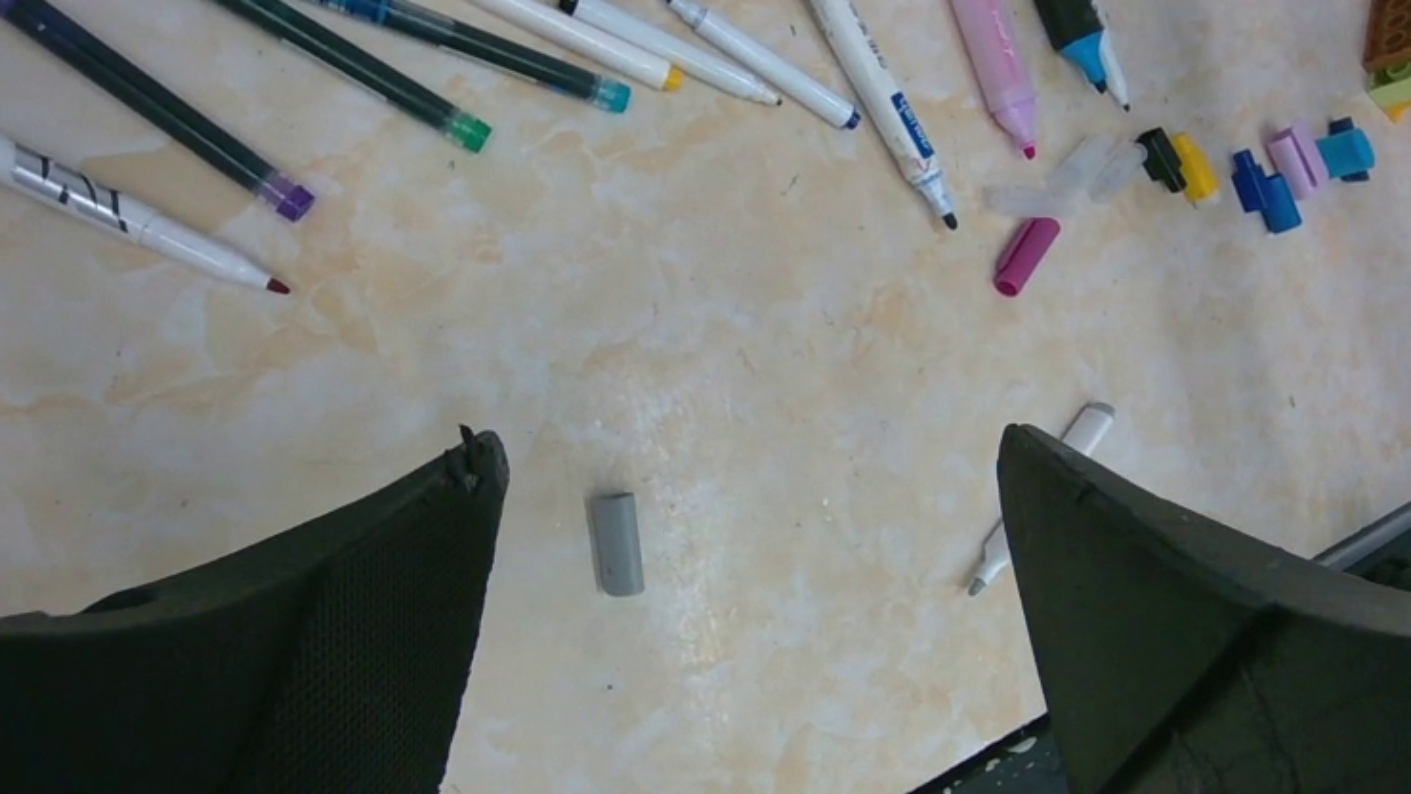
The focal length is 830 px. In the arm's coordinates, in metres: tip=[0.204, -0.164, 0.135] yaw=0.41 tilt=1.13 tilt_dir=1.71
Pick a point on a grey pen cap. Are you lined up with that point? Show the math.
Grey pen cap: at (611, 510)
Going straight down, the gripper lands at: (563, 466)
Offset right in the picture: about 0.014 m
Offset up in the picture: about -0.014 m
Picture right, in the arm's axes = (cos(yaw), sin(yaw)) = (cos(0.41), sin(0.41)) = (0.917, 0.399)
Picture up, in the arm's axes = (-sin(yaw), cos(yaw)) = (-0.399, 0.917)
Move = offset right * picture right + offset up * picture up = 0.014 * (0.917, 0.399) + (-0.014) * (-0.399, 0.917) = (0.018, -0.007) m
Goal = tip + move = (0.204, -0.164) + (0.018, -0.007) = (0.222, -0.171) m
Length of the move = sqrt(0.018^2 + (-0.007)^2) = 0.019 m
Lined up (within 0.02 m)? 0.019 < 0.02, so yes
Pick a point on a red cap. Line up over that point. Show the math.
Red cap: at (1039, 229)
Going straight down, the gripper lands at: (563, 466)
Offset right in the picture: about 0.200 m
Offset up in the picture: about 0.105 m
Picture right, in the arm's axes = (cos(yaw), sin(yaw)) = (cos(0.41), sin(0.41)) = (0.917, 0.399)
Picture up, in the arm's axes = (-sin(yaw), cos(yaw)) = (-0.399, 0.917)
Move = offset right * picture right + offset up * picture up = 0.200 * (0.917, 0.399) + 0.105 * (-0.399, 0.917) = (0.142, 0.176) m
Goal = tip + move = (0.204, -0.164) + (0.142, 0.176) = (0.346, 0.012) m
Length of the move = sqrt(0.142^2 + 0.176^2) = 0.226 m
Lined up before moving (within 0.02 m)? 0.226 >= 0.02, so no
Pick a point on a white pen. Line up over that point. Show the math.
White pen: at (837, 111)
Going straight down, the gripper lands at: (563, 466)
Offset right in the picture: about 0.094 m
Offset up in the picture: about 0.135 m
Picture right, in the arm's axes = (cos(yaw), sin(yaw)) = (cos(0.41), sin(0.41)) = (0.917, 0.399)
Picture up, in the arm's axes = (-sin(yaw), cos(yaw)) = (-0.399, 0.917)
Move = offset right * picture right + offset up * picture up = 0.094 * (0.917, 0.399) + 0.135 * (-0.399, 0.917) = (0.032, 0.161) m
Goal = tip + move = (0.204, -0.164) + (0.032, 0.161) = (0.236, -0.003) m
Length of the move = sqrt(0.032^2 + 0.161^2) = 0.164 m
Lined up before moving (within 0.02 m)? 0.164 >= 0.02, so no
